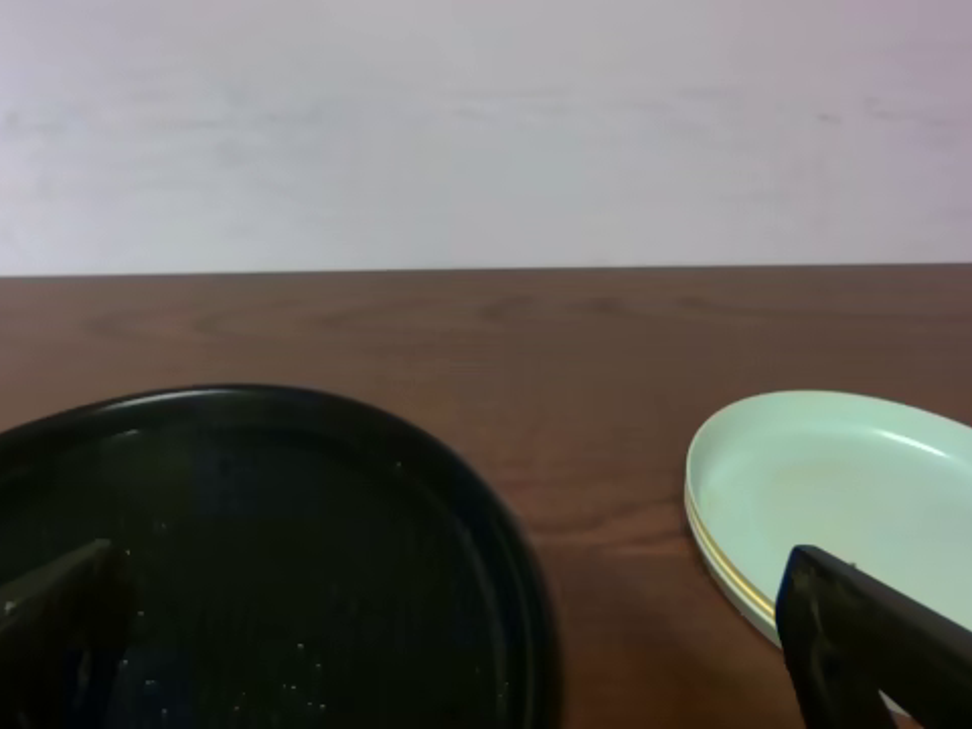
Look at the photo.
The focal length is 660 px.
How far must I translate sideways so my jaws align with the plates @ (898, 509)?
right: 231 millimetres
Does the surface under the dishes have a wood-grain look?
Yes, the surface has a visible wood grain.
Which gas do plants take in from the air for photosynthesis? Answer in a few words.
Carbon dioxide
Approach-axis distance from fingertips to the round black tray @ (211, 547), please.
roughly 194 millimetres
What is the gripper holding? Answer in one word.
Nothing
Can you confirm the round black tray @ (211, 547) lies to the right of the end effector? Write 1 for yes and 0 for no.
0
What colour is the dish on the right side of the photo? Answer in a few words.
Pale mint green
